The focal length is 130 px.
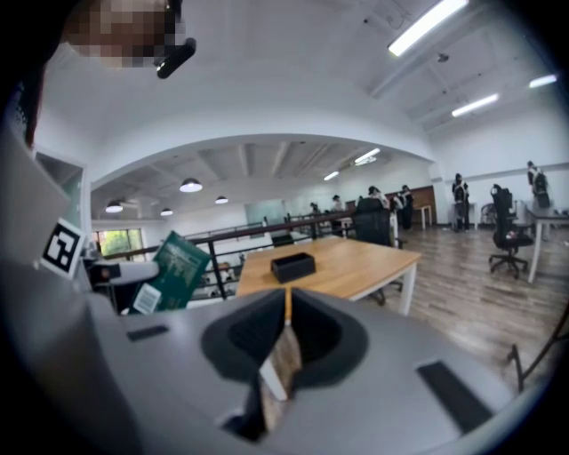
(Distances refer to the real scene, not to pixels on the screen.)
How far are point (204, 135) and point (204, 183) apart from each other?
5.440 m

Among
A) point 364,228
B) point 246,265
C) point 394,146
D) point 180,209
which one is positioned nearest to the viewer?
point 246,265

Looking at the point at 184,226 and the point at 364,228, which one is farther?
the point at 184,226

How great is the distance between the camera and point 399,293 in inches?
47.24

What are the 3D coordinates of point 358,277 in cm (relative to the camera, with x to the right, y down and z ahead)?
(32.0, 25.0, 54.9)

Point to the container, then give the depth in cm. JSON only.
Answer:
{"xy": [293, 266], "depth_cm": 63.3}

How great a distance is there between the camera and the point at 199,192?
5649 millimetres

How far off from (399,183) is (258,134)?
531.3 cm

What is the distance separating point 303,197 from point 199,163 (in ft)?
15.982

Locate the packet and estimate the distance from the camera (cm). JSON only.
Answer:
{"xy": [179, 267], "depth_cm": 17.1}

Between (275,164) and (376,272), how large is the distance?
243.49 inches

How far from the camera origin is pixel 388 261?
2.012 ft

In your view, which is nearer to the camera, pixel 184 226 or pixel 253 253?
pixel 253 253

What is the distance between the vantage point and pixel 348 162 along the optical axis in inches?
213.20

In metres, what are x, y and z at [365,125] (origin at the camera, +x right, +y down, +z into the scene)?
(1.395, -1.774, 1.912)

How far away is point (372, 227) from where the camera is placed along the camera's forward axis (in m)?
1.538

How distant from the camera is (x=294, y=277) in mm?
642

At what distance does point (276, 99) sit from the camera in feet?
5.037

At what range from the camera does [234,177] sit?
20.006 feet
